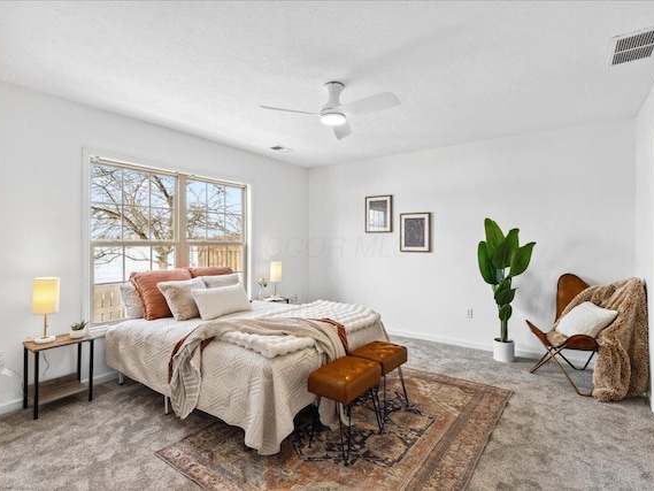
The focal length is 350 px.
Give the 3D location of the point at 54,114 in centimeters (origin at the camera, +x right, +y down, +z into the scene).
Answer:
(-242, -117, 316)

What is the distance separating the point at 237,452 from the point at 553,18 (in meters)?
3.28

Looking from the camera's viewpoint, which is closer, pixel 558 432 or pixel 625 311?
pixel 558 432

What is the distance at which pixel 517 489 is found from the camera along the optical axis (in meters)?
1.87

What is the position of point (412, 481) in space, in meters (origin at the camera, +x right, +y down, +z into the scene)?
(0.48, 1.32, 1.93)

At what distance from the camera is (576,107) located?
3.28 metres

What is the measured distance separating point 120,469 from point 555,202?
15.2 feet

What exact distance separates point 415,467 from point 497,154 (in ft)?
12.0

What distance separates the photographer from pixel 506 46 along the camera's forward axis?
7.47ft

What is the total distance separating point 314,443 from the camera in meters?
2.31

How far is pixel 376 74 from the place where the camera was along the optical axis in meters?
2.65

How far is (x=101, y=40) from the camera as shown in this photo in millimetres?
2279

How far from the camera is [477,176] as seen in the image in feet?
14.4

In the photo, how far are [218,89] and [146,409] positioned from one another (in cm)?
271

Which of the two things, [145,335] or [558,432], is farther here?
[145,335]

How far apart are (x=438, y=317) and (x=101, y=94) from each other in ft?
14.7

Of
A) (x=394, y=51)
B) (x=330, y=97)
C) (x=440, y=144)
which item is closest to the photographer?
(x=394, y=51)

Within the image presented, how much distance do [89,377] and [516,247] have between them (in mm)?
4361

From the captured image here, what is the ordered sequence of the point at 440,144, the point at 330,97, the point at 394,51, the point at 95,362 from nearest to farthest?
the point at 394,51 → the point at 330,97 → the point at 95,362 → the point at 440,144

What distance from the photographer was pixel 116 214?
3690 millimetres

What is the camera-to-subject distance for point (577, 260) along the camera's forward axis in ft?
12.3

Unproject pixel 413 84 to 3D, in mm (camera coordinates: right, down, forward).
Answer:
(717, -1330, 2843)
